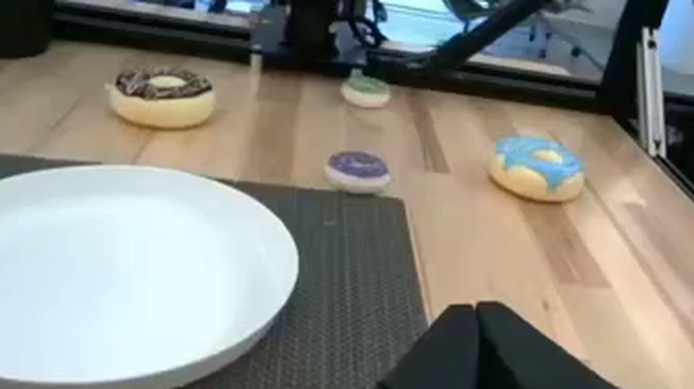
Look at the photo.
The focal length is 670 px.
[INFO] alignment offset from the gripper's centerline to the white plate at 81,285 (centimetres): 18.7 to the left and 9.5 down
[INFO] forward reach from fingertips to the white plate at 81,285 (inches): 8.6
